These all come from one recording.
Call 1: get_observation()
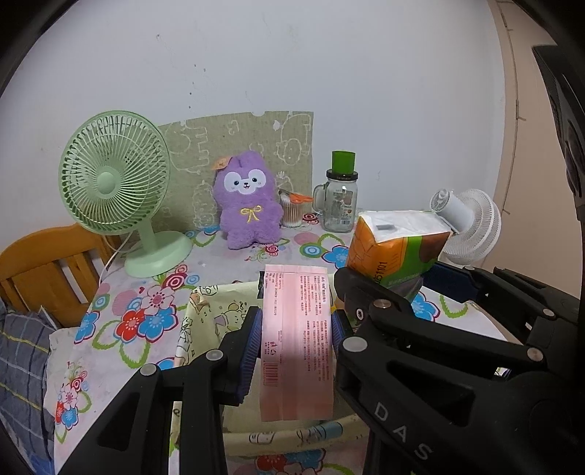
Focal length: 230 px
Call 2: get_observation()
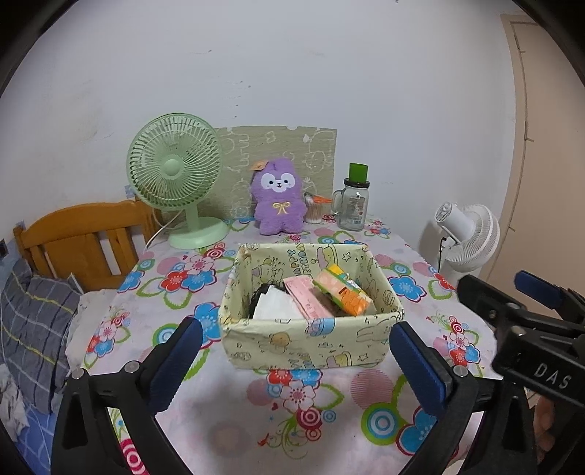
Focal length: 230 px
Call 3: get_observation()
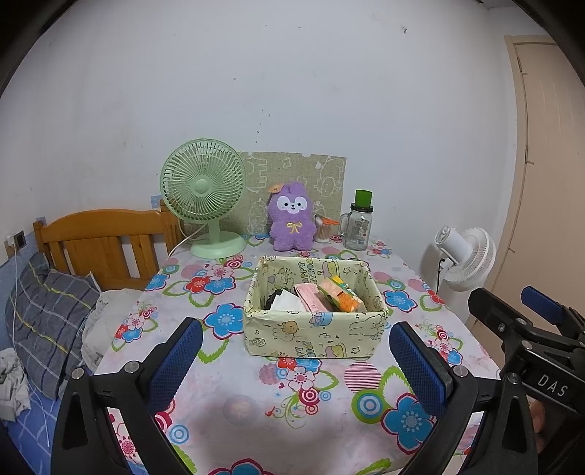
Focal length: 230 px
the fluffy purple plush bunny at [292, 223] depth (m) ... 0.645
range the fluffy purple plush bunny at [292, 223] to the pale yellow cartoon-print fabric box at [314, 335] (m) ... 0.412
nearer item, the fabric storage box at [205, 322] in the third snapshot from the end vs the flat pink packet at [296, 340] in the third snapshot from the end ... flat pink packet
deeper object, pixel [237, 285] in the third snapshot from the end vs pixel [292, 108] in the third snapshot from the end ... pixel [292, 108] in the third snapshot from the end
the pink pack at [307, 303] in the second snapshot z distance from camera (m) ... 0.264
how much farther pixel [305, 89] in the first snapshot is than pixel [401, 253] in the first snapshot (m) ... 0.351
